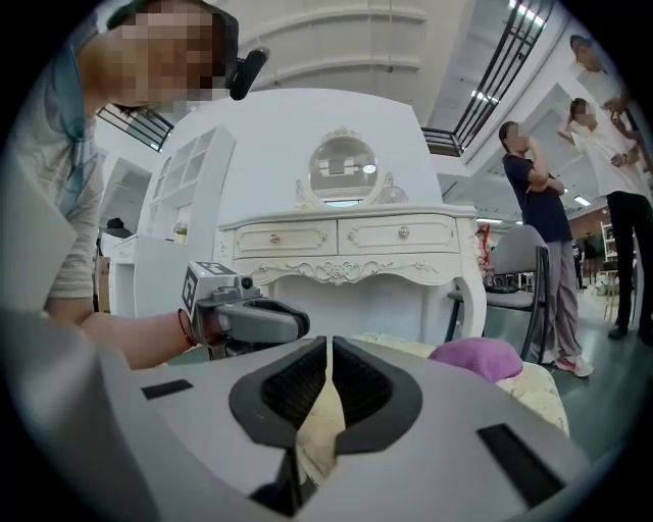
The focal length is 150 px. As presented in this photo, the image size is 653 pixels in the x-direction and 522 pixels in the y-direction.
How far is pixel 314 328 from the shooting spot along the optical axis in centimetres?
88.4

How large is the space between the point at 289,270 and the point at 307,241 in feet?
0.369

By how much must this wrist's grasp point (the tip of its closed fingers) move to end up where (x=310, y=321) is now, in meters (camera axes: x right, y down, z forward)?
(-0.105, 0.307, 0.784)

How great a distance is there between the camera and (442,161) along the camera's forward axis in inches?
89.43

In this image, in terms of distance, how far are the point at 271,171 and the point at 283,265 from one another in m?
0.902

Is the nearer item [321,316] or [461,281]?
[461,281]

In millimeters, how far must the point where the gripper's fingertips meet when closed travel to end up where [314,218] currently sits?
439

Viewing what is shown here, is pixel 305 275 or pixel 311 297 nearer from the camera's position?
pixel 305 275

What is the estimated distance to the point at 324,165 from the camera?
952mm

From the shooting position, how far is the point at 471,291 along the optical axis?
0.383 metres

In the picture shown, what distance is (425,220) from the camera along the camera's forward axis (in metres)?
0.419

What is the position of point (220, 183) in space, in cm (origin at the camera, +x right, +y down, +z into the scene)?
(-92.2, -67.4, 106.8)

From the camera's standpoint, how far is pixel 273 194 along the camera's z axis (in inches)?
38.64

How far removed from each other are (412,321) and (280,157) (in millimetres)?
1444

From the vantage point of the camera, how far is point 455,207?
407 millimetres

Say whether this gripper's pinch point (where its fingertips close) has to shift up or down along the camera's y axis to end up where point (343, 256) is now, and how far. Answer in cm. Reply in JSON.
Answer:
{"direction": "up", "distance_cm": 7.1}

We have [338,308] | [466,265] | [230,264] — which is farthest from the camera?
[338,308]

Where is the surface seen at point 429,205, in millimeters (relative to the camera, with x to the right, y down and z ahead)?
(307, -175, 411)

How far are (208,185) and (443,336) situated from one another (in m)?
1.966

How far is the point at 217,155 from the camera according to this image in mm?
987

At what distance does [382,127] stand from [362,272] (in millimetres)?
1178

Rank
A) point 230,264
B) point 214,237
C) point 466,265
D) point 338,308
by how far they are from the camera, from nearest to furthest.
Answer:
point 466,265 < point 230,264 < point 338,308 < point 214,237

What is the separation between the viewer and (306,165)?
37.64 inches

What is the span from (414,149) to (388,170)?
315mm

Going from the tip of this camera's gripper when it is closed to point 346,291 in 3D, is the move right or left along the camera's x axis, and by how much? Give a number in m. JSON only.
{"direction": "right", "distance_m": 0.105}

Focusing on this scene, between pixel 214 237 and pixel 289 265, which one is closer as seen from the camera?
pixel 289 265

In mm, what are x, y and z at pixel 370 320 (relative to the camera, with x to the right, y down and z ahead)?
(240, 339, 841)
